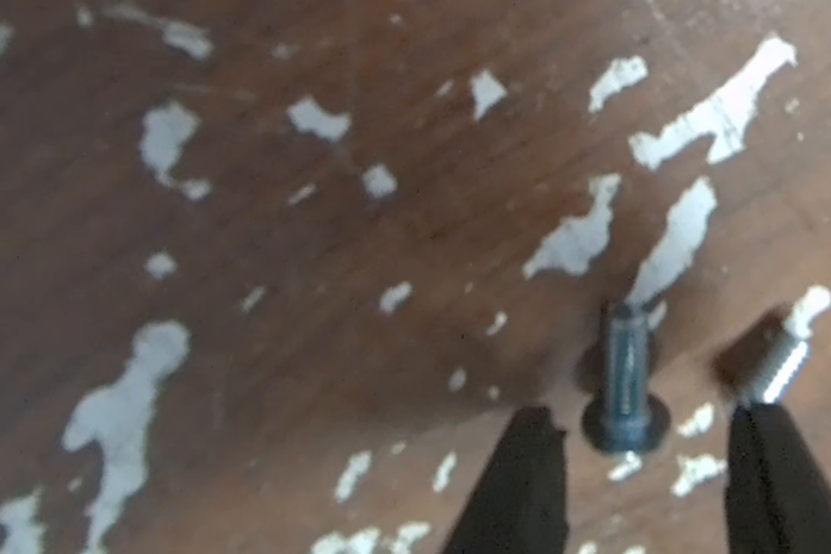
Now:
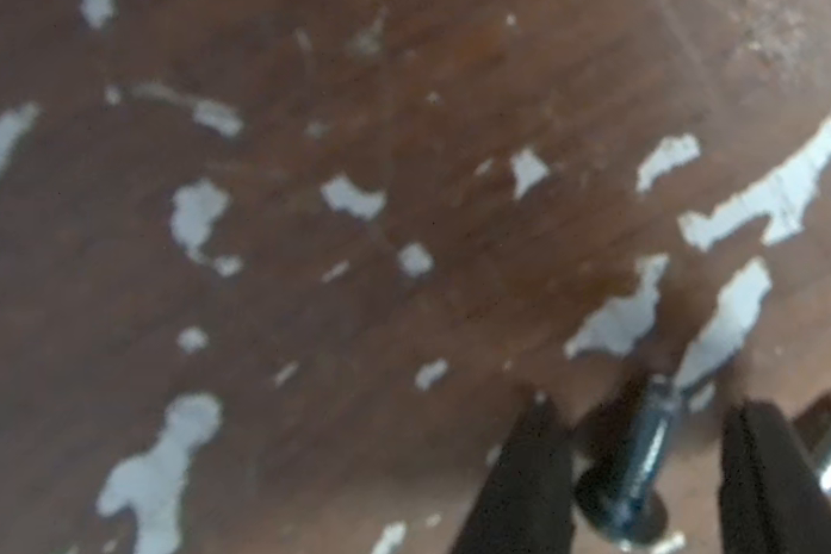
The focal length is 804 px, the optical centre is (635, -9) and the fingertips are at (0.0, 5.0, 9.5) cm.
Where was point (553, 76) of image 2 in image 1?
out of view
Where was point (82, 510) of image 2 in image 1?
[48, 446]
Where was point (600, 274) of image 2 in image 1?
[556, 195]
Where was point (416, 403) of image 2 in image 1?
[381, 327]
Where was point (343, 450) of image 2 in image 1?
[310, 378]
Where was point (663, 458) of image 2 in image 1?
[628, 378]
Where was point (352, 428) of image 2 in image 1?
[318, 354]
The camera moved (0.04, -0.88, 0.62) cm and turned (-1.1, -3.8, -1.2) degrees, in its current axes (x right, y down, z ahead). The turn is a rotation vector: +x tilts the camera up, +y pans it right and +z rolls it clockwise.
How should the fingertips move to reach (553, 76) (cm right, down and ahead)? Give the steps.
In image 1: out of view, so can't triangulate
Depth ≈ 7.8 cm
Right of the camera = (x - centre x) × depth / focal length = (553 - 635) × 7.8 / 804 = -0.8 cm
Down from the camera = (y - centre y) × depth / focal length = (76 - (-9)) × 7.8 / 804 = 0.8 cm
From the fingertips = (right, down, depth) - fingertips = (-0.8, 0.8, 7.8) - (0.0, 5.0, 9.5) = (-0.8, -4.2, -1.7) cm
Between the fingers? no
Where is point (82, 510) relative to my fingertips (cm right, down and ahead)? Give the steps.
In image 1: (48, 446)
Lens distortion: small
With the camera's turn undone = (48, 446) rotated by (1.1, 3.8, 1.2) degrees = (123, 395)
Shift in y = 395 - 510 = -115 px
Pixels from centre = 395 - (-9) = 404 px
Depth = (focal length × move down - pixels from centre × move ahead) / shift = (804 × (-0.88) - 404 × 0.62) / (-115) = (-707.52 - 250.48) / (-115) = -958 / (-115) = 8.3 cm
Right of the camera ≈ -5.7 cm
Down from the camera ≈ 5.1 cm
From the fingertips = (right, down, depth) - fingertips = (-5.7, 5.1, 8.3) - (0.0, 5.0, 9.5) = (-5.7, 0.1, -1.2) cm
Between the fingers? no
